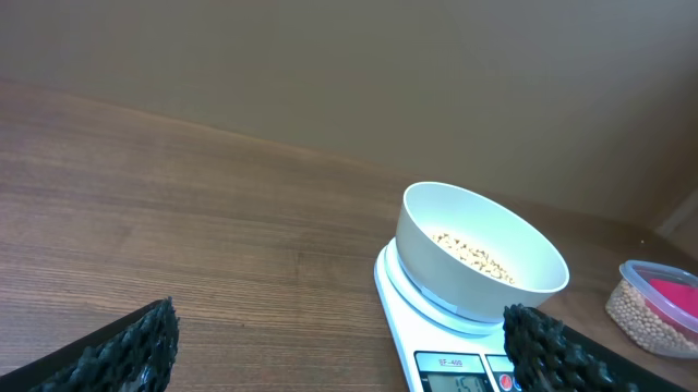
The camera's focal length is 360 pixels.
- how much do i slide the jaws over and up or down so they're lined up on the white scale seen at (454, 359)
A rough figure will do.
- Just 3 inches to the right and 7 inches down.
- hmm, the white bowl seen at (442, 207)... left of my hand or right?
- Looks like right.
- How much more must the gripper move forward for its fingers to be level with the white bowl seen at (442, 207)? A rough figure will do.
- The white bowl seen at (442, 207): 12 inches.
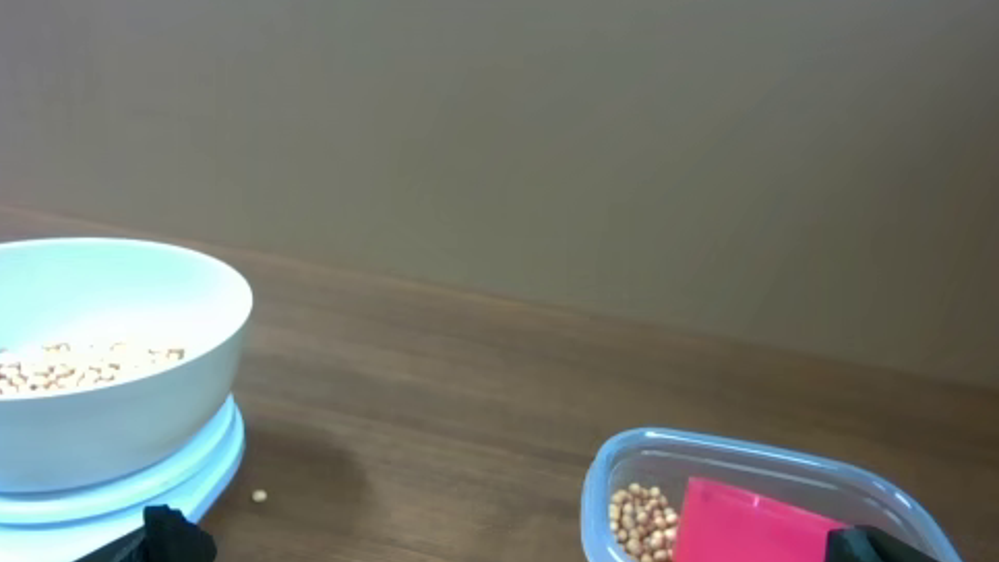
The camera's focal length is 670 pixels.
- hmm, the white bowl seen at (15, 294)... left of my hand or right?
- Looks like left.
- How much more must the gripper move forward for its fingers to be level with the white bowl seen at (15, 294)? A rough figure will do.
- The white bowl seen at (15, 294): 10 inches.
